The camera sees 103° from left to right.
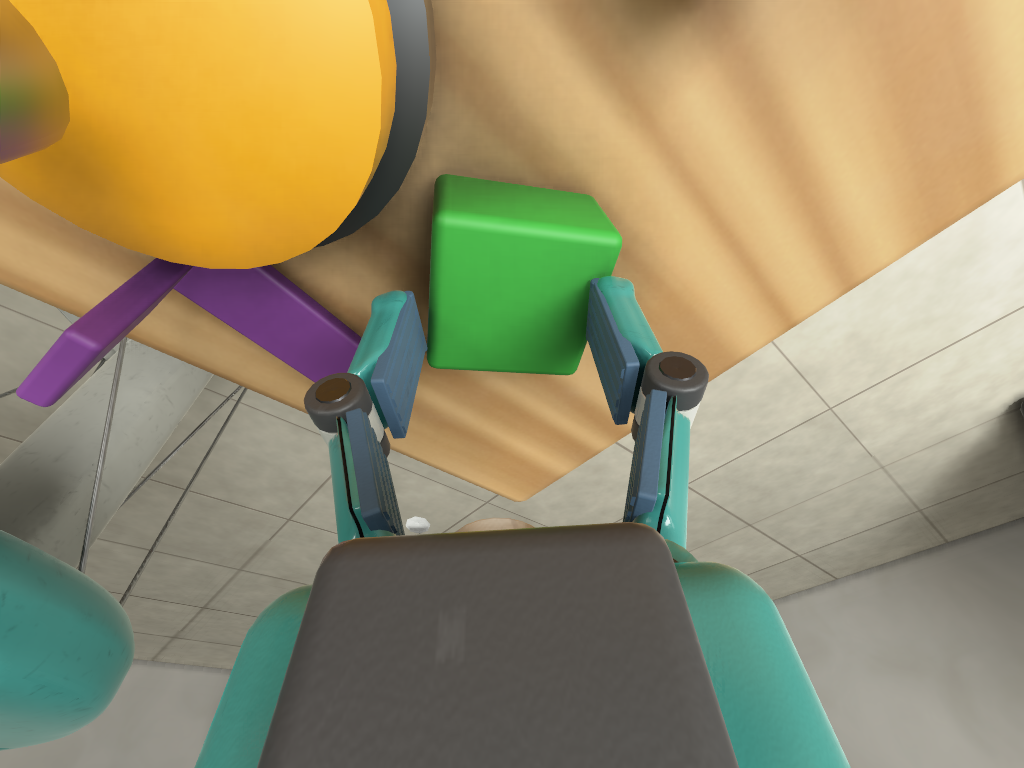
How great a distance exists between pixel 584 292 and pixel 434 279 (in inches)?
1.96

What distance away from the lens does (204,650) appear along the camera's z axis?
2813 mm

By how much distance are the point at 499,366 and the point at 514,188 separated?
63 millimetres

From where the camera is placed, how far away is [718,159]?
0.150 metres

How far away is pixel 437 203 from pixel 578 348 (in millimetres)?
70

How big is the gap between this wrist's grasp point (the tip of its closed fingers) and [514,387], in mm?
89

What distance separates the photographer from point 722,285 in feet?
0.612

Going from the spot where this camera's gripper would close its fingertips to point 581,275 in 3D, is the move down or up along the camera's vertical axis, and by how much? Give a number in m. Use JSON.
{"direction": "up", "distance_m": 0.019}

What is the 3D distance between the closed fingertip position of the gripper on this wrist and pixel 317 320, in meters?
0.092

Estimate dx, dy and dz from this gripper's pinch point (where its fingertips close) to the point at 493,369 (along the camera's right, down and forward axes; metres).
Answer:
(-0.005, 0.011, 0.022)

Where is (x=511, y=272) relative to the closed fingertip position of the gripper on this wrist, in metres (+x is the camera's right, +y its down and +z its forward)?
(0.002, -0.019, -0.005)

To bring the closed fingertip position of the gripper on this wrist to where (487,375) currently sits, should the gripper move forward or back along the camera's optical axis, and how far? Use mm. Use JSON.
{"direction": "forward", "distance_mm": 80}

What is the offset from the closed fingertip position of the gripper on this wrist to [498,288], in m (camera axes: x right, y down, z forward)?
(-0.002, -0.015, -0.002)

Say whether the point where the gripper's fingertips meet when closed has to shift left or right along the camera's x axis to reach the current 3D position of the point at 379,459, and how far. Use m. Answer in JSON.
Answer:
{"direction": "left", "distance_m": 0.029}

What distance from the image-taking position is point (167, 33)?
2.97 inches

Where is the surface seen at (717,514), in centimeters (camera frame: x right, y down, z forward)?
(97.5, 61.9, 194.6)

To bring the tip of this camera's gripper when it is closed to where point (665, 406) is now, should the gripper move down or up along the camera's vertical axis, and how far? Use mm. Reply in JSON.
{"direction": "down", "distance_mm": 22}

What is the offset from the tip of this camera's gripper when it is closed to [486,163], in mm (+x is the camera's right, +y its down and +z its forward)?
(-7, -62, 11)

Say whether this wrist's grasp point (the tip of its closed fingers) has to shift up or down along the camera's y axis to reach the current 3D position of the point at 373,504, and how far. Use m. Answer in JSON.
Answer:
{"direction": "down", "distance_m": 0.040}

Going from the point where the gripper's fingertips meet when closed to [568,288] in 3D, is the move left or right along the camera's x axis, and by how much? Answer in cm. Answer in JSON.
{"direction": "right", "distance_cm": 2.1}
